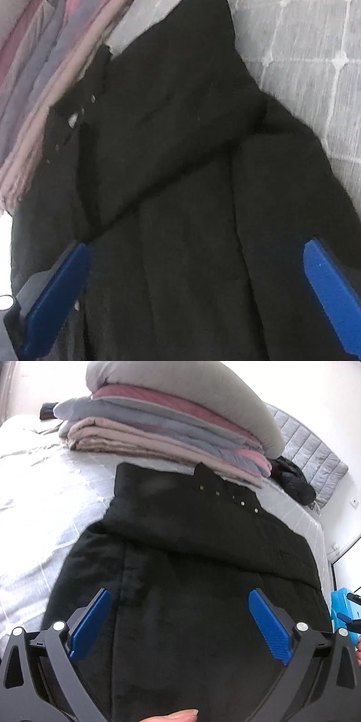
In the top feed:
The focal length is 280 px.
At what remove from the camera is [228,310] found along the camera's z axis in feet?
0.616

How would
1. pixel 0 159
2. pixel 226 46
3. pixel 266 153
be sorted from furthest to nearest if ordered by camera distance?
pixel 0 159
pixel 226 46
pixel 266 153

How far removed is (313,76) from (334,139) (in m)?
0.066

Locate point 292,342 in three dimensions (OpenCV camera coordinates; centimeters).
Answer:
(6.9, 10.3, 14.6)

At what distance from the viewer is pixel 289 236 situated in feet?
0.572

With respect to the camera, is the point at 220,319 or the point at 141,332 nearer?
the point at 220,319

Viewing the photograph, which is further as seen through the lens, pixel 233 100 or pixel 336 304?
pixel 233 100

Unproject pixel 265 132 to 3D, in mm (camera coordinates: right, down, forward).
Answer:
(69, -39, 221)

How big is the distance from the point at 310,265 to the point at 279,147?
115 mm

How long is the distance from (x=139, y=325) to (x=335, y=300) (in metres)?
0.220

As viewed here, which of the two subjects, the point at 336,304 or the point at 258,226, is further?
the point at 258,226

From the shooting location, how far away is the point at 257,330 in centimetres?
16.6

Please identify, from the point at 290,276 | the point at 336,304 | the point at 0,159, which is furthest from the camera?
the point at 0,159

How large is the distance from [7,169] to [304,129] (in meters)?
0.875

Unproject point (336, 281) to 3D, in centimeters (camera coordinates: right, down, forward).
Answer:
(5.4, 3.6, 8.4)

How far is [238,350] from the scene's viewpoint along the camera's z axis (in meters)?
0.167

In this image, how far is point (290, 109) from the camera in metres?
0.225

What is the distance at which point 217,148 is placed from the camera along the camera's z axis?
246 millimetres

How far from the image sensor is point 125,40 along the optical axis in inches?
22.15

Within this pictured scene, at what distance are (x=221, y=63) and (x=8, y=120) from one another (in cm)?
72.6

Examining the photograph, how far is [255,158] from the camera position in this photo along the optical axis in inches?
8.39

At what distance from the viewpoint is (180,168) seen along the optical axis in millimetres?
269

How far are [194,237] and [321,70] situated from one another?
183mm
